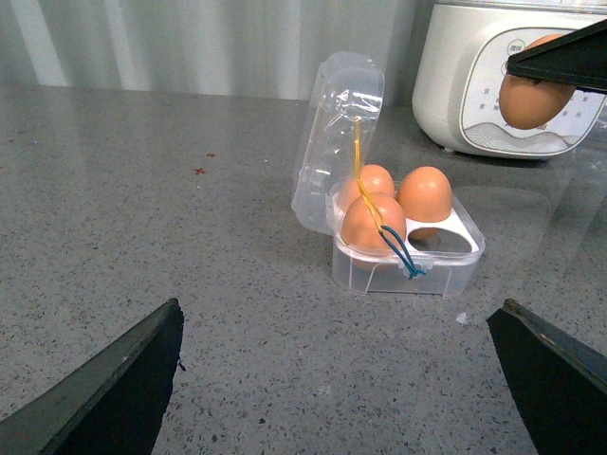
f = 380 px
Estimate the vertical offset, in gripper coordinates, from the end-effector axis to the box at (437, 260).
The gripper should go 0.062 meters down.
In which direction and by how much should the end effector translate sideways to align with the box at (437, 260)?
That's 0.074 meters to the right.
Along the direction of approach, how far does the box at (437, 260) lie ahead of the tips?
That'd be 0.116 meters.
